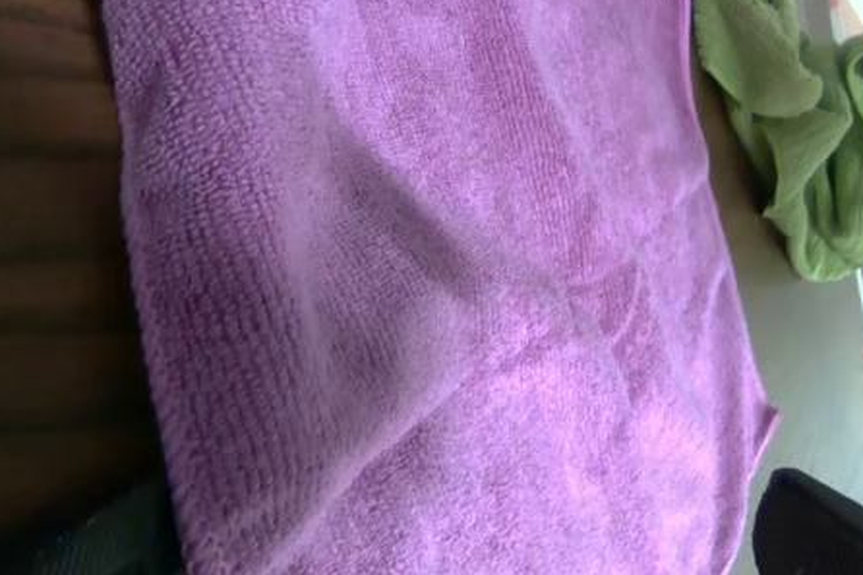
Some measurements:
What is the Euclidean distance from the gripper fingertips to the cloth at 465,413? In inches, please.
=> Close to 2.4 inches.
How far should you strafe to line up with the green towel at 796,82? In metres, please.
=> From here, 0.189 metres right.
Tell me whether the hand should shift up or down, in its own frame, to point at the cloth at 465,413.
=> It's down.
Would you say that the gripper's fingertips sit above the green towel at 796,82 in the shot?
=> No.
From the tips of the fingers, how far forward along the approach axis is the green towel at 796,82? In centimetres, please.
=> 29.7 centimetres from the fingertips.
